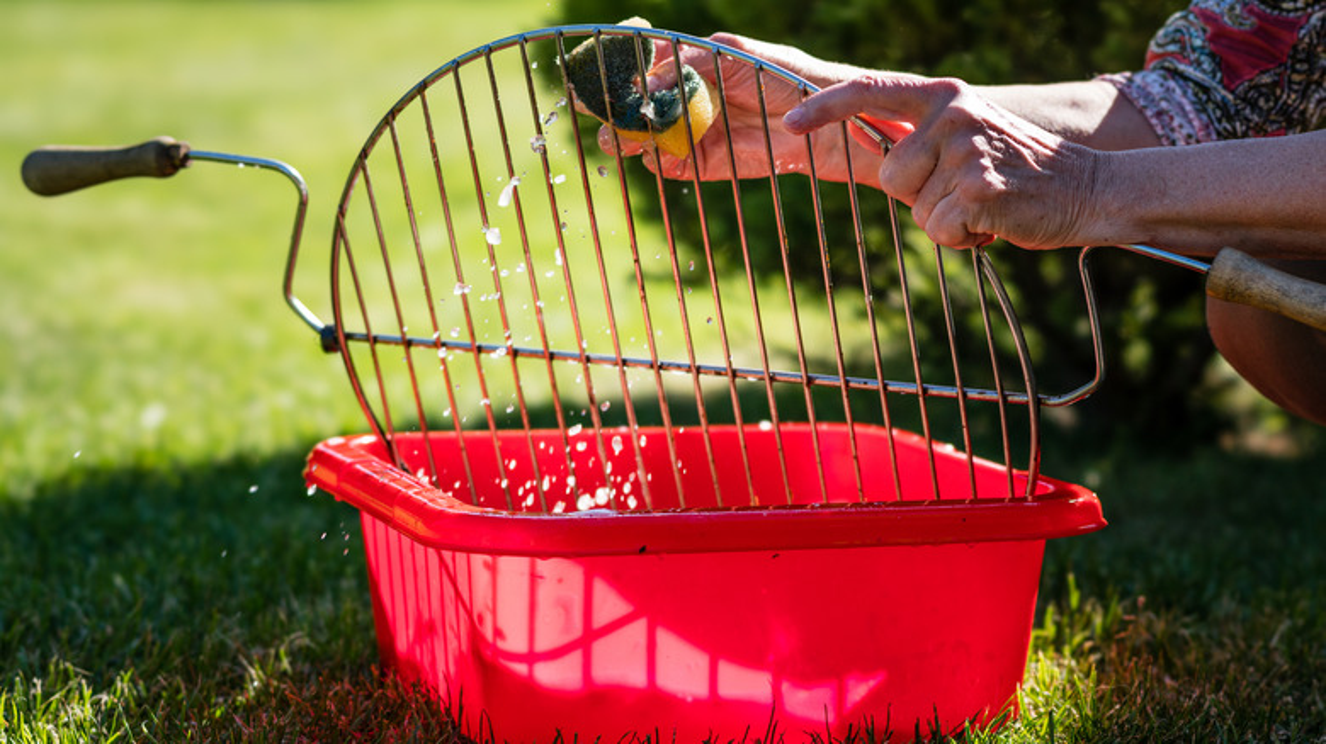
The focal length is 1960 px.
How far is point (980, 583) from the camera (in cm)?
109.3
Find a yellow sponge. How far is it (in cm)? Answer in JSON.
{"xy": [633, 95], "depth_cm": 111.3}
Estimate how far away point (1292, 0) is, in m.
1.251
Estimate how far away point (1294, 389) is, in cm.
123.4
